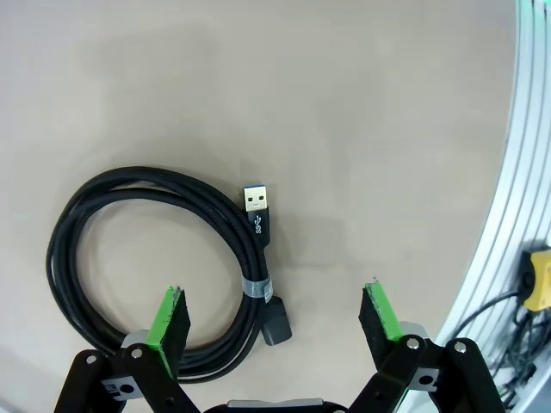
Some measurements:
- Tell me how far into the scene the flat silver plug near (256, 200) sits, measured from the camera.
1) 4.7 inches 2) 3.3 inches 3) 6.6 inches
- 3
- Tell me how far into the scene point (219, 283) sits, measured from the camera.
1) 14.1 inches 2) 7.3 inches 3) 3.8 inches
- 2
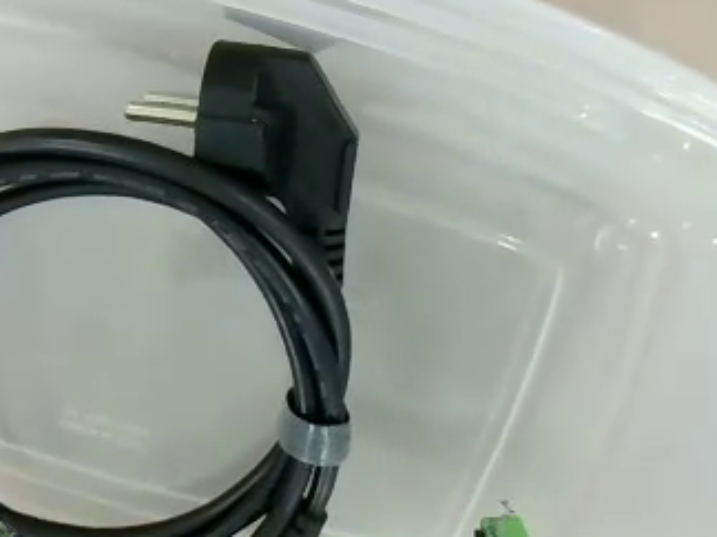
- Tell me how far into the scene point (186, 502) sits, measured from the camera.
1) 4.7 inches 2) 9.9 inches
- 2
- Tell me how far into the scene point (341, 211) sits, measured from the camera.
1) 7.8 inches 2) 4.8 inches
- 1
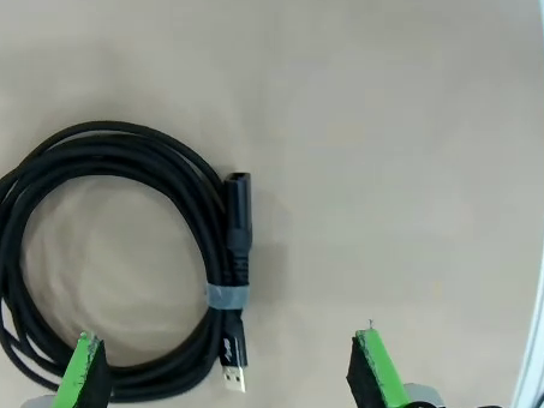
- Tell me how far into the scene point (166, 382) sits, measured from the camera.
1) 7.8 inches 2) 26.2 inches 3) 11.7 inches 4) 17.5 inches
- 1
- Tell me how far into the scene point (208, 391) sits, measured from the camera.
1) 8.5 inches 2) 1.8 inches 3) 0.8 inches 4) 3.9 inches
- 1
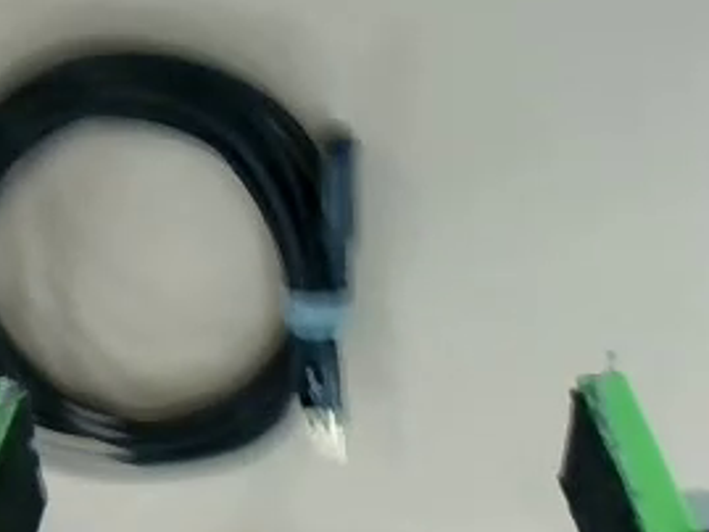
- Tell me how far into the scene point (483, 209) sits, measured from the camera.
1) 20.2 inches 2) 11.4 inches
- 2
- Tell me how far into the scene point (209, 69) sits, measured from the camera.
1) 10.3 inches 2) 16.4 inches
- 1
